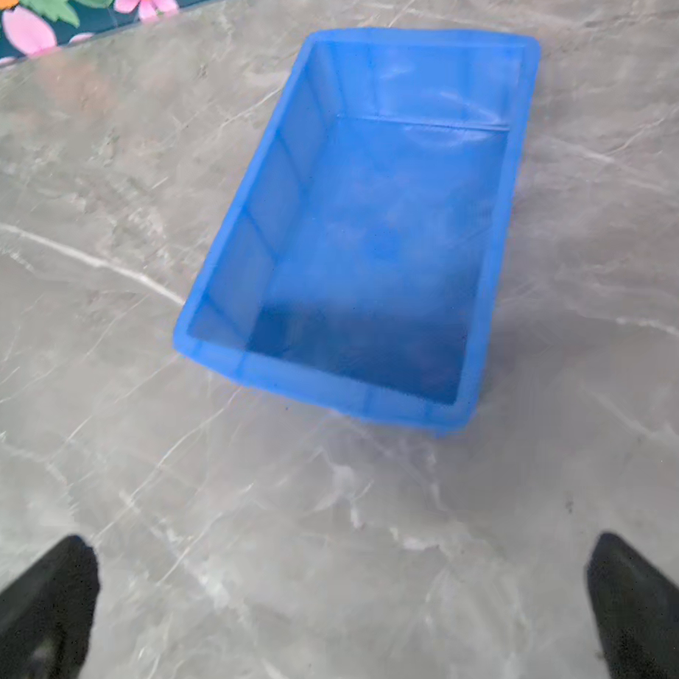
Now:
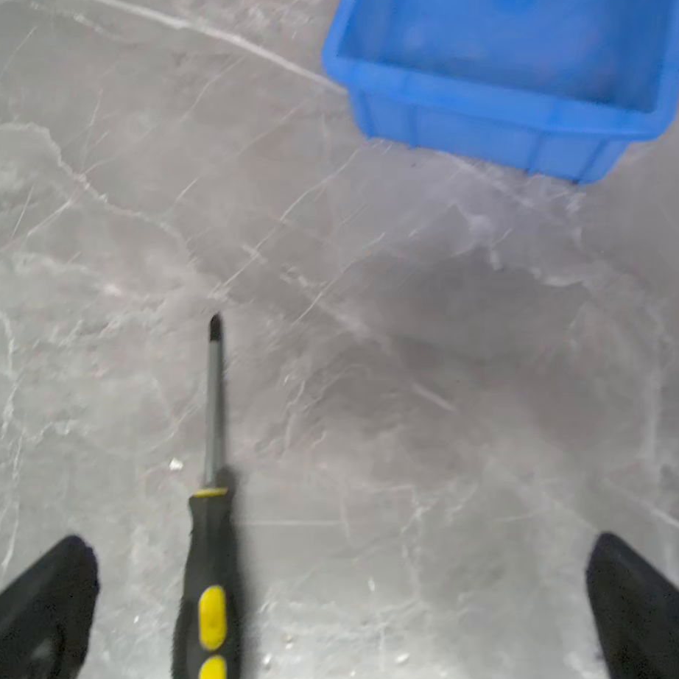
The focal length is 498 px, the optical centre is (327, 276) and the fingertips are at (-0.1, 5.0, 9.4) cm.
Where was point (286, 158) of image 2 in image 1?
[171, 399]
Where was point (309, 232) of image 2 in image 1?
[184, 479]
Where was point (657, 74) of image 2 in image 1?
[460, 362]
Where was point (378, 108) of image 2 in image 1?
[228, 376]
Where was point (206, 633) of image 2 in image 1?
out of view
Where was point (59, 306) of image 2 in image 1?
out of view
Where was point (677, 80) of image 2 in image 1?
[479, 368]
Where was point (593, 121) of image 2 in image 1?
[402, 412]
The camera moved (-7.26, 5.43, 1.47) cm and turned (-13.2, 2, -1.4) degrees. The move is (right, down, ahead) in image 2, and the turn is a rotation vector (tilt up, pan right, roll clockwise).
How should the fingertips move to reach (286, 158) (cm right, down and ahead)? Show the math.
In image 1: (171, 399)
Lens distortion: small
Without the rotation = (171, 399) rotated by (13.2, -2, 1.4) degrees = (155, 279)
Disparity in x = 155 − 286 = -131 px
Pixels from centre = 155 − 327 = -172 px
Depth = (focal length × move right − pixels from centre × move ahead) / disparity = (498 × (-7.26) − (-172) × 1.47) / (-131) = (-3615.48 − (-252.84)) / (-131) = -3362.64 / (-131) = 25.7 cm
Right of the camera ≈ -2.2 cm
Down from the camera ≈ -5.7 cm
Offset = (right, down, depth) − fingertips = (-2.2, -5.7, 25.7) − (-0.1, 5.0, 9.4) = (-2.1, -10.7, 16.3) cm
Between the fingers? no
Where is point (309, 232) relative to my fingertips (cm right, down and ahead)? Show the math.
In image 1: (184, 479)
Lens distortion: small
Without the rotation = (184, 479) rotated by (13.2, -2, 1.4) degrees = (171, 353)
Disparity in x = 171 − 309 = -138 px
Pixels from centre = 171 − 327 = -156 px
Depth = (focal length × move right − pixels from centre × move ahead) / disparity = (498 × (-7.26) − (-156) × 1.47) / (-138) = (-3615.48 − (-229.32)) / (-138) = -3386.16 / (-138) = 24.5 cm
Right of the camera ≈ -0.9 cm
Down from the camera ≈ -2.0 cm
Offset = (right, down, depth) − fingertips = (-0.9, -2.0, 24.5) − (-0.1, 5.0, 9.4) = (-0.8, -7.0, 15.1) cm
Between the fingers? no
